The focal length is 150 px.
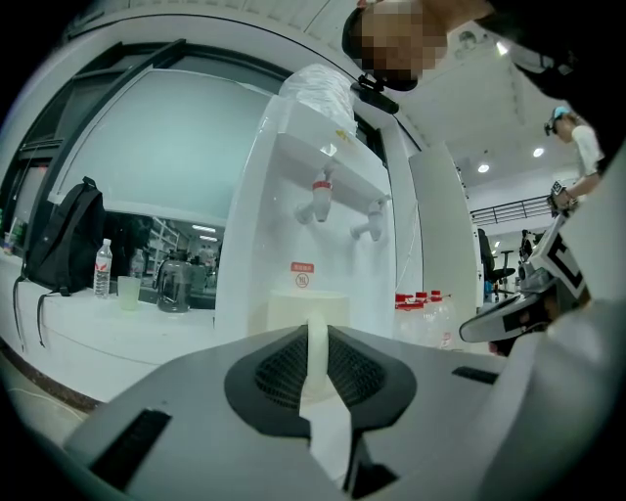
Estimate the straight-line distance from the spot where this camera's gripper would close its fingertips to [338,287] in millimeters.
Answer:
116

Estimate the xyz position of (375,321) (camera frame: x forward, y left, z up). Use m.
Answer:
(0.257, -0.116, -0.135)

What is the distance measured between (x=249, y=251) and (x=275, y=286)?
5.5 centimetres

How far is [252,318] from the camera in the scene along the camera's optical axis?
13.9cm

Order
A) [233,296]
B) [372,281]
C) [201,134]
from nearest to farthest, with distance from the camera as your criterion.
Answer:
[233,296] < [372,281] < [201,134]

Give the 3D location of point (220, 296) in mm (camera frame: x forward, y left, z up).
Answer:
(117, 85, -41)

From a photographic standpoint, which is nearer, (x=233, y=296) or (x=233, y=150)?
(x=233, y=296)

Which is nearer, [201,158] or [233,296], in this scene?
[233,296]

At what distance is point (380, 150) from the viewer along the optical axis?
1597 millimetres

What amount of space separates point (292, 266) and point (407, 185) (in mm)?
1612

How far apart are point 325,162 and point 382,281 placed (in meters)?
0.23

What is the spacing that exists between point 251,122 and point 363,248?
118.4cm

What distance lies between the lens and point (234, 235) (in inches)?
4.84

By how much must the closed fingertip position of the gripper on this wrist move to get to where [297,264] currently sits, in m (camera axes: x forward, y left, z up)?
(0.078, 0.030, 0.036)

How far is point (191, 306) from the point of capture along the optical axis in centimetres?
49.8

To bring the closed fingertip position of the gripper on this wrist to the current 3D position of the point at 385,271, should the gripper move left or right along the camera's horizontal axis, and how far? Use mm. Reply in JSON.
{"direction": "right", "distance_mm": 129}

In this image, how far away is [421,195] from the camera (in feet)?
3.77

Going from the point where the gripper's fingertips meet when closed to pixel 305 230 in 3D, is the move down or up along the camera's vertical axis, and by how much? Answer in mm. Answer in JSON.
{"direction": "up", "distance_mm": 82}

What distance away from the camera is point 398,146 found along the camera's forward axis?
4.585 feet

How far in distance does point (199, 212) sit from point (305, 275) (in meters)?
0.75

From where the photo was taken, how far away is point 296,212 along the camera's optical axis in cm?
19.7

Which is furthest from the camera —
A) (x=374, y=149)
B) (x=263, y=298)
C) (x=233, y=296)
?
(x=374, y=149)

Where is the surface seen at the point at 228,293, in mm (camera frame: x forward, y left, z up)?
(117, 76, -37)

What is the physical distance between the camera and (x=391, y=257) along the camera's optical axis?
0.897 feet

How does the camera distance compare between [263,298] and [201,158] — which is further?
[201,158]

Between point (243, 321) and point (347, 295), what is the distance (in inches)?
6.32

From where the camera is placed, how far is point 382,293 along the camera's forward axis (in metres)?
0.26
